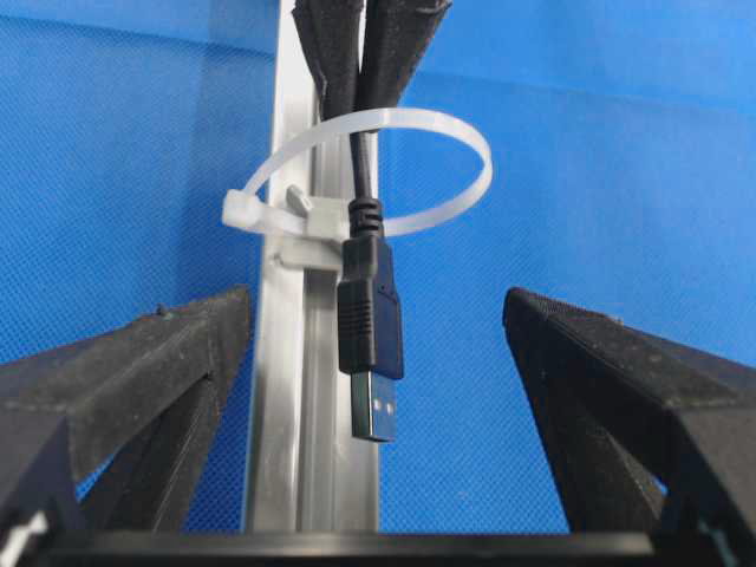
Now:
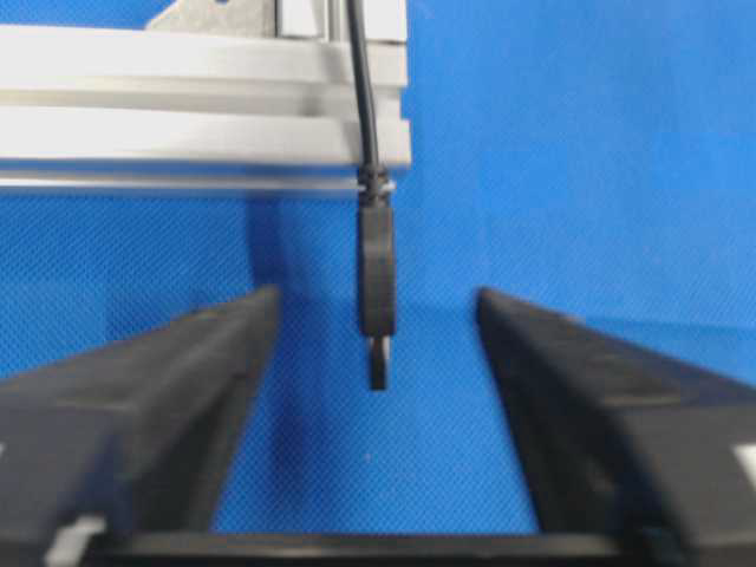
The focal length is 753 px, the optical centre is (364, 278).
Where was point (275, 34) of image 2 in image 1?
out of view
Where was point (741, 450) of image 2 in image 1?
moved
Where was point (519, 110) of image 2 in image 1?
out of view
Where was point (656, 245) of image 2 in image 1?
out of view
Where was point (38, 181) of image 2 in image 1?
out of view
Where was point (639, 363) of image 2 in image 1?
on the gripper
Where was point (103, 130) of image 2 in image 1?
out of view
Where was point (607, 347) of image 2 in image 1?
on the gripper
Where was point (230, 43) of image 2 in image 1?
out of view
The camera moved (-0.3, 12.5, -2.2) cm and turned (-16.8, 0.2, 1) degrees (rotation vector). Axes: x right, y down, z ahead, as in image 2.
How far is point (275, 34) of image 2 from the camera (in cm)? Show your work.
In image 1: out of view, so can't triangulate
Depth ≈ 17.5 cm
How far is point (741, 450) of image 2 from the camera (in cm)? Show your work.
In image 1: it moved, so can't triangulate
Depth ≈ 7.4 cm
